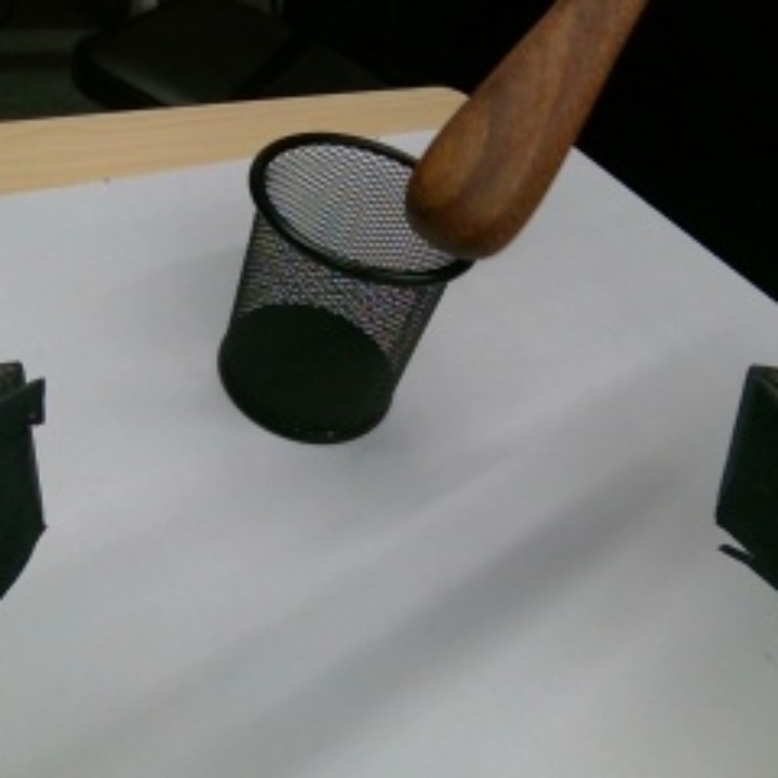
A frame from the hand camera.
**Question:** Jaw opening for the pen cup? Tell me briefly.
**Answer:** About 7.4 centimeters across.

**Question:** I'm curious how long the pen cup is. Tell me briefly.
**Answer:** Around 12.6 centimeters, longest side.

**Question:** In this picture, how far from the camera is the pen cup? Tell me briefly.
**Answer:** Maybe 23.8 centimeters.

